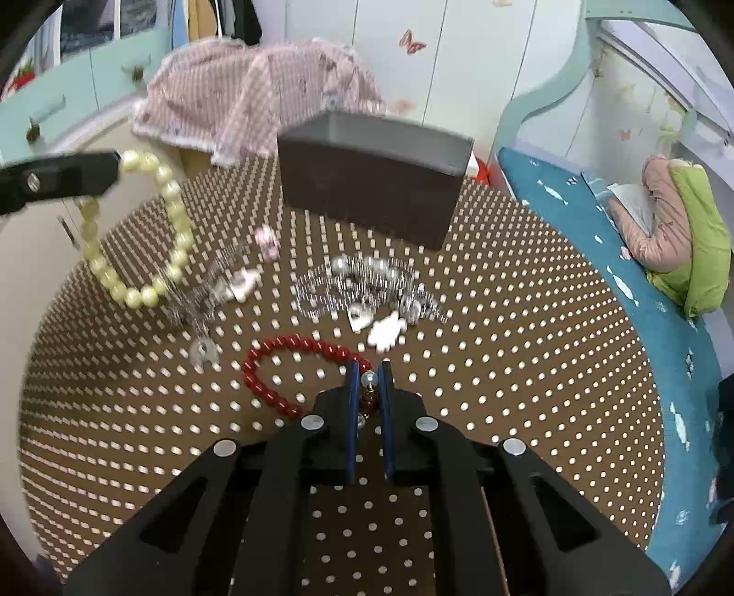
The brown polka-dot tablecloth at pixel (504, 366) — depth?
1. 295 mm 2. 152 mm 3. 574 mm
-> 2
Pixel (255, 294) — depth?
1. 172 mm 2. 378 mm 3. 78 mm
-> 1
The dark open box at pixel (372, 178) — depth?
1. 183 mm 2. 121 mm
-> 1
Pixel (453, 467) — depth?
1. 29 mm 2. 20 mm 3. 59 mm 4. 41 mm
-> 3
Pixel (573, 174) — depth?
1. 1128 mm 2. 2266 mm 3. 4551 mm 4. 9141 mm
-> 1
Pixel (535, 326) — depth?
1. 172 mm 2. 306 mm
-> 1
